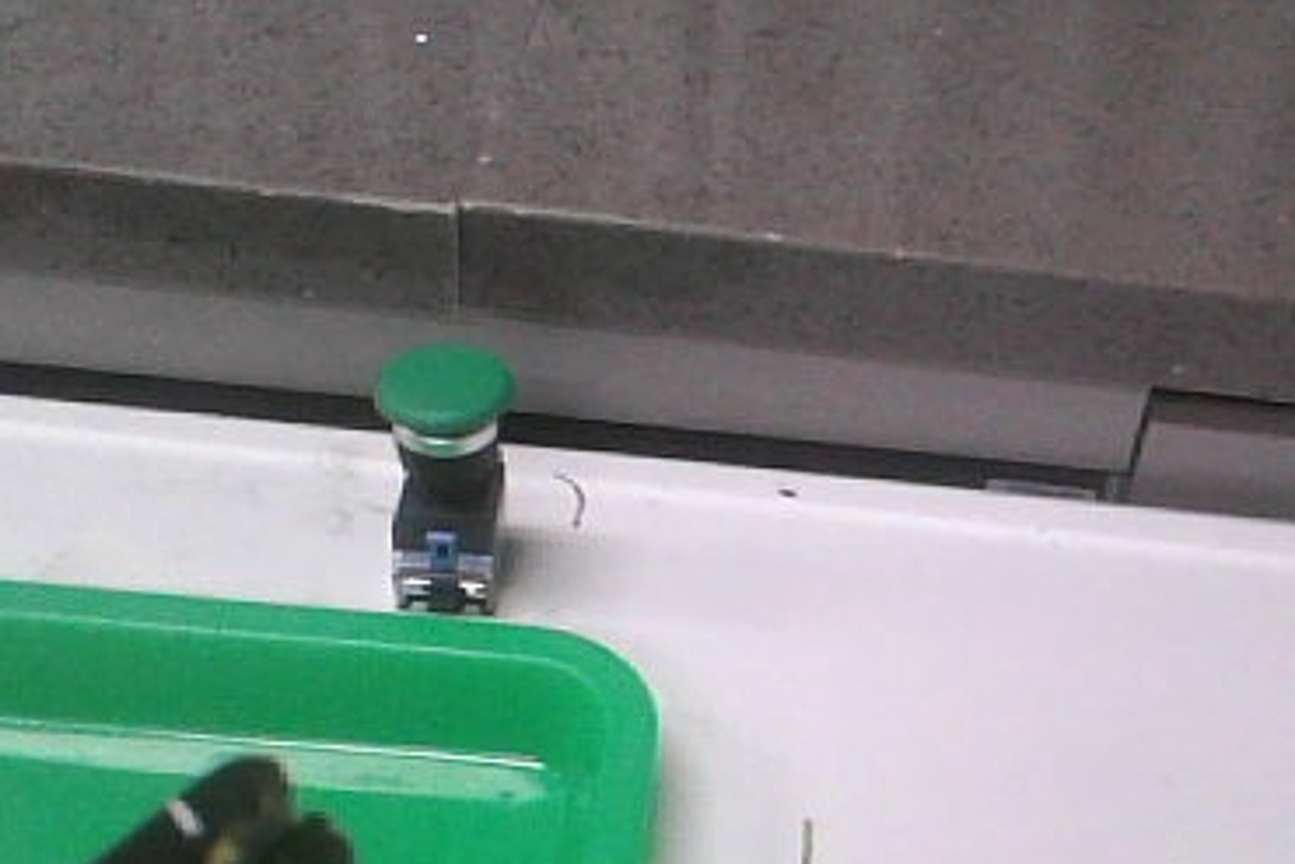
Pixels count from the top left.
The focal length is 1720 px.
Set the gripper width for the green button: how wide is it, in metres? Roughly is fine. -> 0.04 m.
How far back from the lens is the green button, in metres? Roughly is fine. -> 0.48 m.
